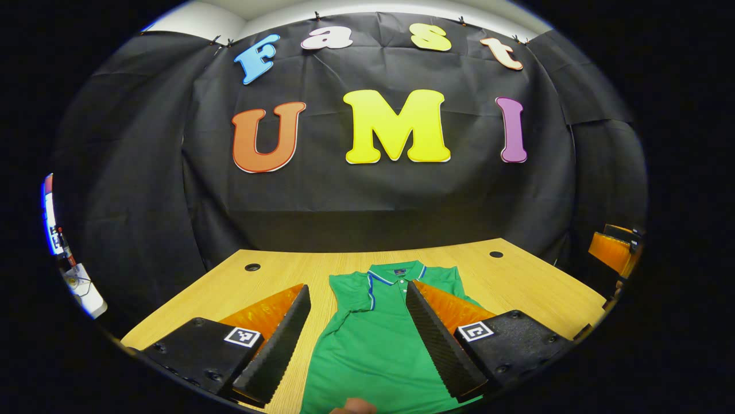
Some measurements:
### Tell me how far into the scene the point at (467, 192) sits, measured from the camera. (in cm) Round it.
56 cm

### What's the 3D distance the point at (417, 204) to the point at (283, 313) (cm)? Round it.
55 cm

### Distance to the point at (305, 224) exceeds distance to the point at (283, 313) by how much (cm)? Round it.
52 cm

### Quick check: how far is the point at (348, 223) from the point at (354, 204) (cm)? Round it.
8 cm

